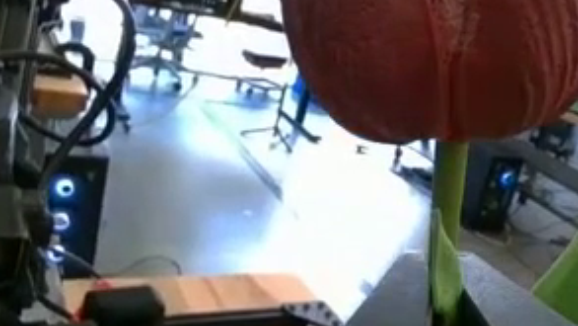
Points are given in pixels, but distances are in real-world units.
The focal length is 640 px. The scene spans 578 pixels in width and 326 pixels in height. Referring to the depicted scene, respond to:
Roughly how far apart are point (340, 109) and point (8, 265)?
302mm

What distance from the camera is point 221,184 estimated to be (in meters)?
3.536

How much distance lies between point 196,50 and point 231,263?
2.780 meters

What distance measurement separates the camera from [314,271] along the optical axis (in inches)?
110.06

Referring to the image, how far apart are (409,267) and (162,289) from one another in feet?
2.449

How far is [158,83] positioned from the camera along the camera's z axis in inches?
203.73

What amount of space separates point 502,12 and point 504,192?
3.758 meters

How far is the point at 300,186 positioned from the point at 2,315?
133.99 inches

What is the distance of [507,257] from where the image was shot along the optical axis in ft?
10.964

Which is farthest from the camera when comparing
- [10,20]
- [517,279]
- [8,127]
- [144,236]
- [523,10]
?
[517,279]

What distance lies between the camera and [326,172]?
4.062 metres

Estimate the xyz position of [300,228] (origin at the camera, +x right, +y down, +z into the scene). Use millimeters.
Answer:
(72, 323, 3202)

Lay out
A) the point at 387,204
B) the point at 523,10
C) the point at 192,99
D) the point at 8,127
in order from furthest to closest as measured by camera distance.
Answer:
the point at 192,99 > the point at 387,204 > the point at 8,127 > the point at 523,10

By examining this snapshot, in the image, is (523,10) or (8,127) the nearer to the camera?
(523,10)

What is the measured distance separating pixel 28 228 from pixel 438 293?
0.974ft

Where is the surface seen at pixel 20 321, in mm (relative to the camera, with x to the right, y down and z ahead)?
(-138, 83, 359)

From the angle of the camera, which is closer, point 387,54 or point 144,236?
point 387,54

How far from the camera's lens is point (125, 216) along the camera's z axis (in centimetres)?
295.4

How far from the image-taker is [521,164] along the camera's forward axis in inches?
140.96

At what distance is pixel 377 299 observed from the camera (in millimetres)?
82

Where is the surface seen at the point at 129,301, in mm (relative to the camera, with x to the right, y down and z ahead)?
(-87, 77, 373)

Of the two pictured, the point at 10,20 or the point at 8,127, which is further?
the point at 10,20

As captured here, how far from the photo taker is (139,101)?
4731mm
